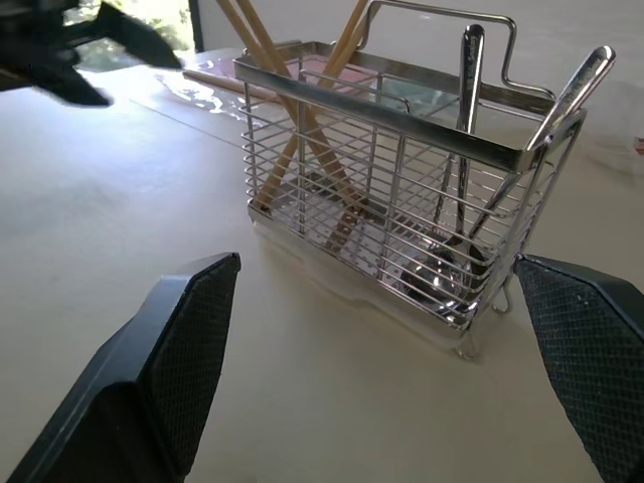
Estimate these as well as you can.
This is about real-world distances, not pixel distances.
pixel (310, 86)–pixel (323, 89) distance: 0.009 m
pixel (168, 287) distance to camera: 0.075 m
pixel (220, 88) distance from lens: 0.666 m
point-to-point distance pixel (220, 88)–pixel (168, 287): 0.662 m
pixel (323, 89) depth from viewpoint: 0.224 m
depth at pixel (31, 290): 0.282 m
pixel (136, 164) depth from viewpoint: 0.446 m
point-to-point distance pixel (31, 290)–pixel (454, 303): 0.297 m
